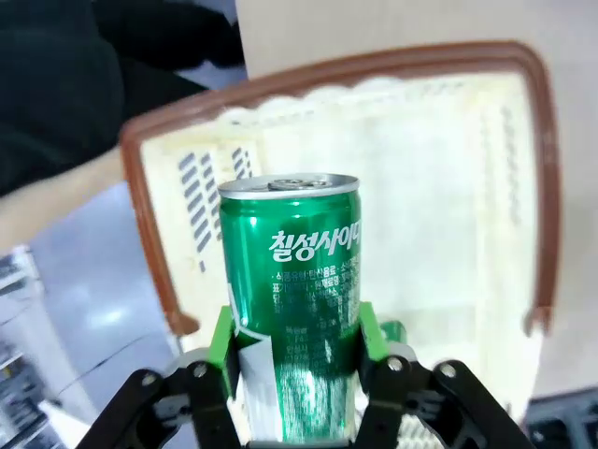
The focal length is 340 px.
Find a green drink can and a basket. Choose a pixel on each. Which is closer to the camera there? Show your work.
Green drink can: pixel (291, 226), depth ≈ 10.0 cm
Basket: pixel (443, 130), depth ≈ 31.6 cm
Comparison: 10.0 < 31.6
Closer to the camera: green drink can
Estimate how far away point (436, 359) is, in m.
0.385
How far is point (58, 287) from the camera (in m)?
2.063
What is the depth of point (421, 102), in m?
0.313
